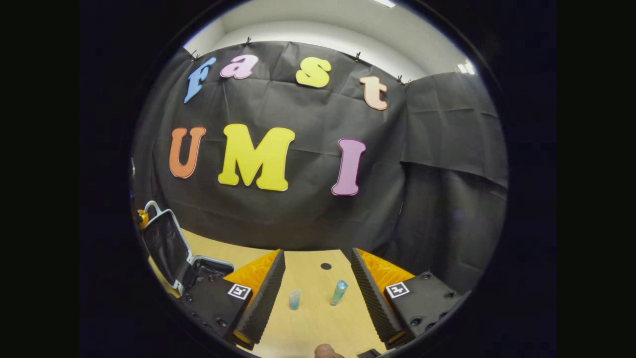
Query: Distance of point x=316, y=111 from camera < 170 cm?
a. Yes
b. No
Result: a
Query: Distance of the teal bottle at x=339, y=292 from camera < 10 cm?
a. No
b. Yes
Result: a
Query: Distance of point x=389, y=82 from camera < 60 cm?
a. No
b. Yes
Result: a
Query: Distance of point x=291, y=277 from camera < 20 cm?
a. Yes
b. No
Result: b
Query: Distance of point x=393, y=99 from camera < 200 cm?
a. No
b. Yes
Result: b
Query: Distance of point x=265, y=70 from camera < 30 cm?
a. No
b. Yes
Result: a
